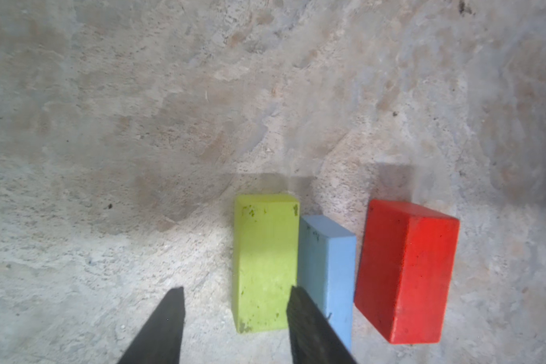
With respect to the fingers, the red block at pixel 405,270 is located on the right.
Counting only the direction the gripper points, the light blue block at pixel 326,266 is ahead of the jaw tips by 1 inch.
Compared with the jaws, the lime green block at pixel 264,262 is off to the right.
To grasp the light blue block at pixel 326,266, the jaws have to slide right.
